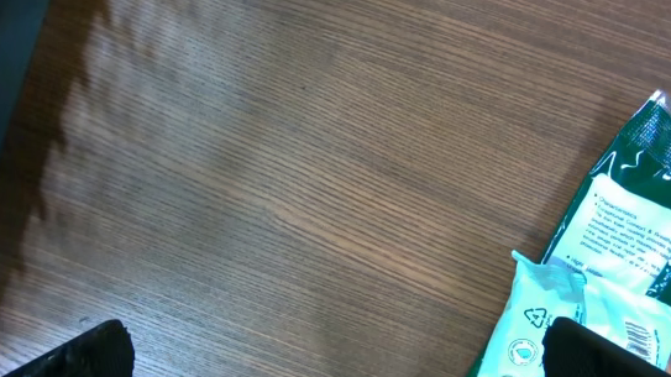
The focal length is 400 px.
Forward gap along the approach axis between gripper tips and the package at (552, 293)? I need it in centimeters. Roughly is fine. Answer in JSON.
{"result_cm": 7}
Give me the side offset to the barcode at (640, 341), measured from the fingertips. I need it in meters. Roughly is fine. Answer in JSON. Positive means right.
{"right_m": 0.14}
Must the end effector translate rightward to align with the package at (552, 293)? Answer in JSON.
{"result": true}
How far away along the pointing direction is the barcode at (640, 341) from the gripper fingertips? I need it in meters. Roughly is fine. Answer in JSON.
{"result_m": 0.06}
